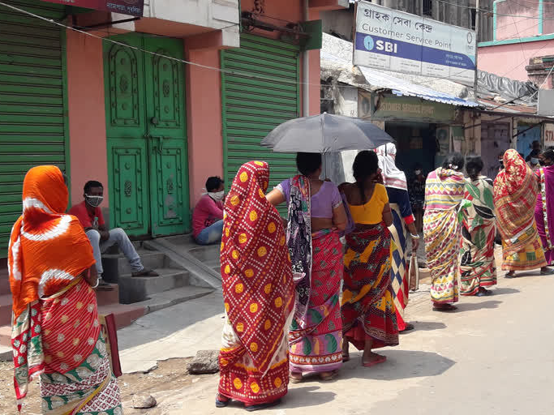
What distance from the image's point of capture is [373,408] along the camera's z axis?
13.8 ft

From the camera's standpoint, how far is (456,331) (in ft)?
20.2

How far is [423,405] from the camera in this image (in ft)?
13.8

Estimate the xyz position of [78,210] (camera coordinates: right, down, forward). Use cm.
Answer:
(-218, 3, 703)

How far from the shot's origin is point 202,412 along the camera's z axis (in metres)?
4.39

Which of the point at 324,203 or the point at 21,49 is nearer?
the point at 324,203

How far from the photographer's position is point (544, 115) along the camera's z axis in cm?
1793

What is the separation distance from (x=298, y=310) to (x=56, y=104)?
171 inches

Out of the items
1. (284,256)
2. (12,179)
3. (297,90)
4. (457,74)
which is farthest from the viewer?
(457,74)

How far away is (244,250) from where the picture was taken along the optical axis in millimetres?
4233

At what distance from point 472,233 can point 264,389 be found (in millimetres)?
4401

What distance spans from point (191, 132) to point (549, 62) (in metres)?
17.4

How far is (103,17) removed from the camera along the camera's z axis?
7.42 m

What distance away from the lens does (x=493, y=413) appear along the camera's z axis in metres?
4.00

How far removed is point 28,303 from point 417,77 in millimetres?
12922

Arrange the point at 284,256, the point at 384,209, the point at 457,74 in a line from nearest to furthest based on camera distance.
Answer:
the point at 284,256
the point at 384,209
the point at 457,74

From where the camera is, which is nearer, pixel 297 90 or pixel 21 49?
pixel 21 49

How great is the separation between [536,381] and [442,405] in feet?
2.86

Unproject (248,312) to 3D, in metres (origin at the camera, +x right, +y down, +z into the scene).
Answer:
(-0.19, 0.69, 4.25)

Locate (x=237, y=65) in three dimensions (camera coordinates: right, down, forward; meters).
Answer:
(-0.62, -2.24, 10.09)

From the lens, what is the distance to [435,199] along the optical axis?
719 cm

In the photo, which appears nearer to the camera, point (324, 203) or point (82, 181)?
point (324, 203)

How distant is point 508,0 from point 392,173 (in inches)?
917
